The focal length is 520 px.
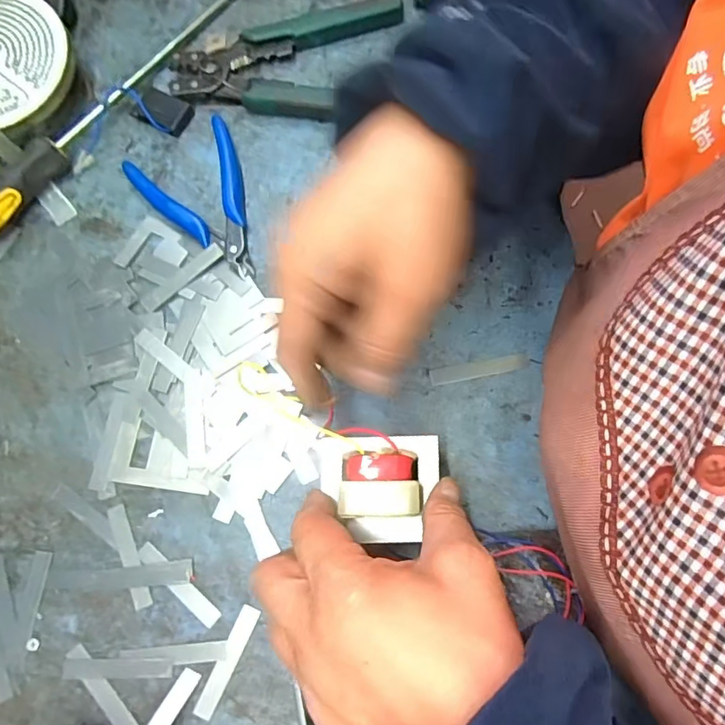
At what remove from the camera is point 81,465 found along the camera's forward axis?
0.348 m

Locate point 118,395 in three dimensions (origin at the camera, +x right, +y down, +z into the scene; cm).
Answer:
(-16.4, 2.5, 36.1)

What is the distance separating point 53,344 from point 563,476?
1.130 feet

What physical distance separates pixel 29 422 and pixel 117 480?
2.98 inches

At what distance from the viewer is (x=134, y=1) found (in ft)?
1.556

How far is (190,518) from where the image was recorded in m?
0.329

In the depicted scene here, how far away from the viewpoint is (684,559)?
179 millimetres

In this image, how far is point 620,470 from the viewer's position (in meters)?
0.221

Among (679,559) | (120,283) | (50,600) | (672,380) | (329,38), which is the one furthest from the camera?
(329,38)

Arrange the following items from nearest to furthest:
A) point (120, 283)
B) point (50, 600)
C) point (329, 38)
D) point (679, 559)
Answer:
point (679, 559) → point (50, 600) → point (120, 283) → point (329, 38)

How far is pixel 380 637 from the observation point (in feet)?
0.621

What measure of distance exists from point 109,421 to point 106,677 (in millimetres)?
158

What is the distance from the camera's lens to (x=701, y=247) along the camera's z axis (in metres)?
0.202

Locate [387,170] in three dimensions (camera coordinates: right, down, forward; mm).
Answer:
(11, -77, 222)

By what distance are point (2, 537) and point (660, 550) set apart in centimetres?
37.7

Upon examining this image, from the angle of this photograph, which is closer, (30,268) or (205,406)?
(205,406)

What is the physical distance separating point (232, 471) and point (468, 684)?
0.206 meters

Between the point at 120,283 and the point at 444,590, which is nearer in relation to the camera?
the point at 444,590

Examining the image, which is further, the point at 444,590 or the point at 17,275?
the point at 17,275

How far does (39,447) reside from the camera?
355mm

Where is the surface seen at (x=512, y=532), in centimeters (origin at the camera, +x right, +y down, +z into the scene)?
(9.5, 10.7, 30.9)

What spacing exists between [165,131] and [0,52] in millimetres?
120

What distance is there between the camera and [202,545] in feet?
1.062
